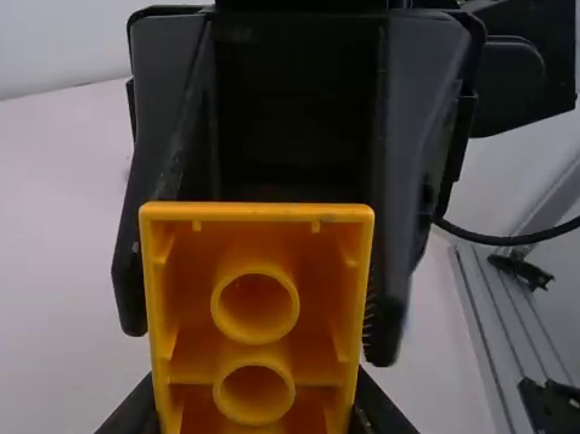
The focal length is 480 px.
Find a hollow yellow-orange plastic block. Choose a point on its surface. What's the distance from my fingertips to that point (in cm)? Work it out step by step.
Where the fingertips would meet: pixel (253, 392), depth ≈ 9.5 cm
Hollow yellow-orange plastic block: pixel (258, 285), depth ≈ 7.5 cm
Forward = object depth − fingertip depth = 7.5 − 9.5 = -2.0 cm
Right of the fingertips ≈ 0.1 cm
Down from the fingertips ≈ -2.4 cm
Straight-line distance = √(forward² + right² + down²) = √((-2.0)² + 0.1² + (-2.4)²) = 3.1 cm
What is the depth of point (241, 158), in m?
0.140
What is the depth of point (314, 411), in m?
0.077
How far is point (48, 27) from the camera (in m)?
0.617
